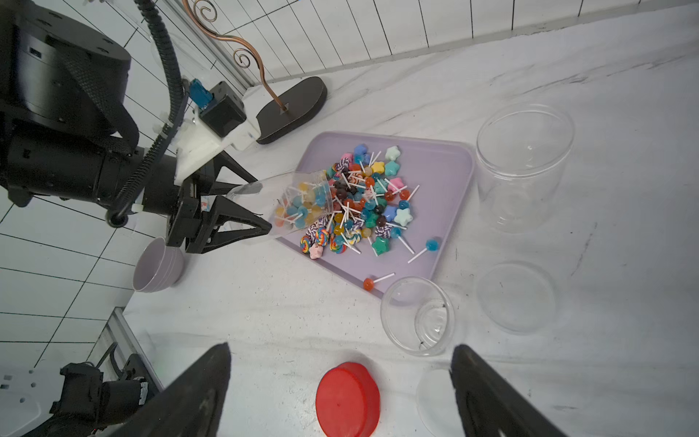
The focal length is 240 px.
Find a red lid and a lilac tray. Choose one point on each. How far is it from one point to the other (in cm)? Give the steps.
Red lid: pixel (348, 399), depth ≈ 26.4 cm
Lilac tray: pixel (435, 162), depth ≈ 35.2 cm
Gap across the image ≈ 28.8 cm
Depth gap = 35.2 − 26.4 = 8.8 cm
Distance = √(gap across the image² + depth gap²) = √(28.8² + 8.8²) = 30.1 cm
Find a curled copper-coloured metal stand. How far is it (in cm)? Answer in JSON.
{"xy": [209, 34], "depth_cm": 44.5}
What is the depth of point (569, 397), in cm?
20.6
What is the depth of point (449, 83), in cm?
39.8
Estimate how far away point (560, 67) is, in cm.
32.1
